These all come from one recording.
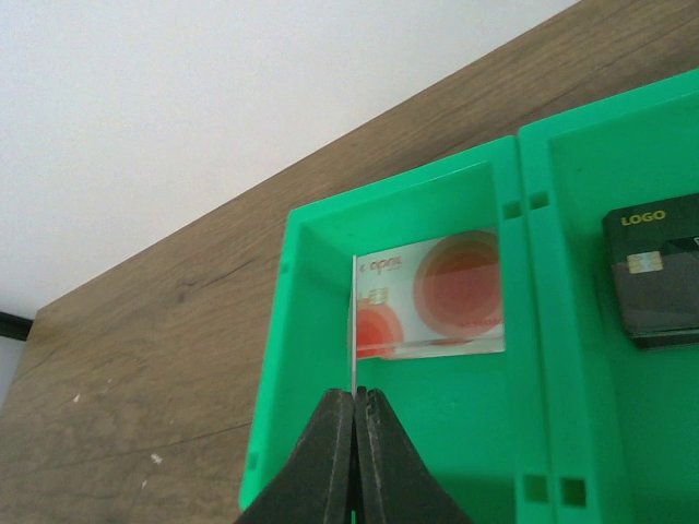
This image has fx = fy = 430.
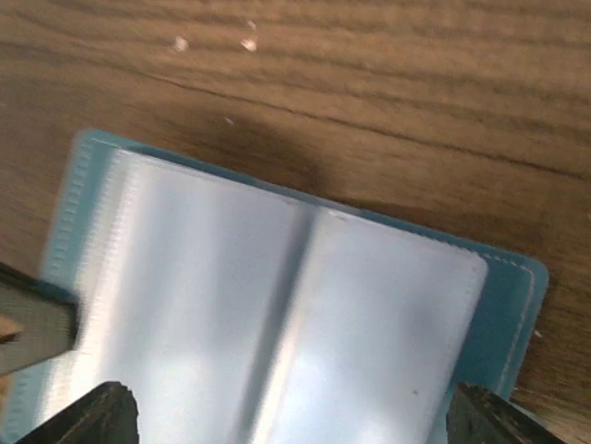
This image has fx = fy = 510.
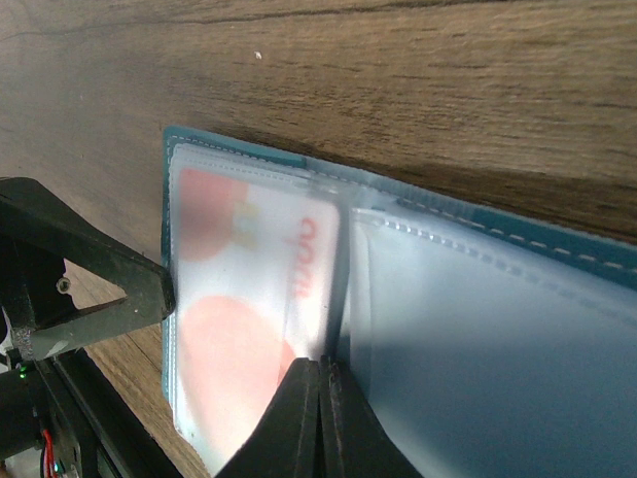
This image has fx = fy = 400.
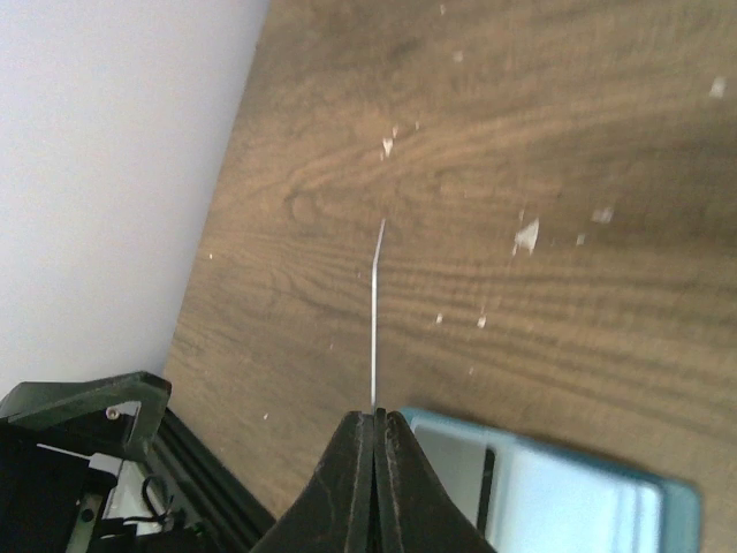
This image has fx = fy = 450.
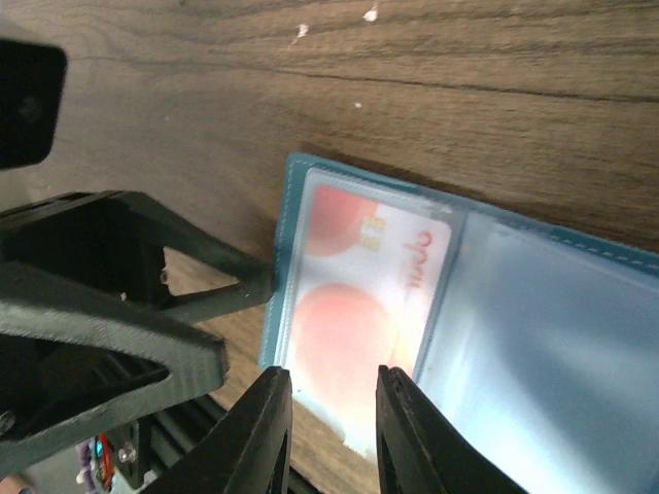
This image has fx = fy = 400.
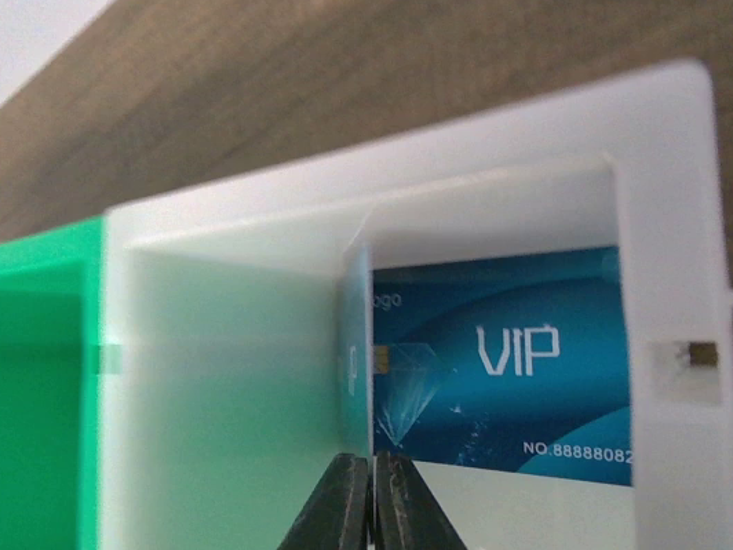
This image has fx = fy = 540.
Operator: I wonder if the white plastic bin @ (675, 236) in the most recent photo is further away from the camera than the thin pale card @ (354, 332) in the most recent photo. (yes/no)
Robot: no
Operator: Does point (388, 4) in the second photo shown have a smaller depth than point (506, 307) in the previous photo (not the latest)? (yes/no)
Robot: no
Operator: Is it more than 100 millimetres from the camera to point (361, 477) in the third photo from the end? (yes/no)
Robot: no
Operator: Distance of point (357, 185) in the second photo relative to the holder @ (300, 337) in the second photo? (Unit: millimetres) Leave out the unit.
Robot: 55
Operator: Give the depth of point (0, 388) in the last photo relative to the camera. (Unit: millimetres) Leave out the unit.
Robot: 201
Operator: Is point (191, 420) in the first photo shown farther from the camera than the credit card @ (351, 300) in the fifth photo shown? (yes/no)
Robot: yes
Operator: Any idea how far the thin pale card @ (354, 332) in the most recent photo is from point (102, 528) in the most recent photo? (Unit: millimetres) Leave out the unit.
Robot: 73
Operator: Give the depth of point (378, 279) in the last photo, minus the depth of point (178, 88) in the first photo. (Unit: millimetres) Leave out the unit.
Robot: -166
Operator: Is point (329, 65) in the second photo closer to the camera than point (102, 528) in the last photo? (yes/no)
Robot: no
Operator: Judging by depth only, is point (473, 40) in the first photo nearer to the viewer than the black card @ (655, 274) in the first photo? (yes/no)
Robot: no
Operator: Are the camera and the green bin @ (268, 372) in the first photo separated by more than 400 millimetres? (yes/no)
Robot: no
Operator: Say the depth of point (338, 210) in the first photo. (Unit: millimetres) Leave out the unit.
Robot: 210
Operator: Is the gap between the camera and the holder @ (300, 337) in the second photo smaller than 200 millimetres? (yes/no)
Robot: yes
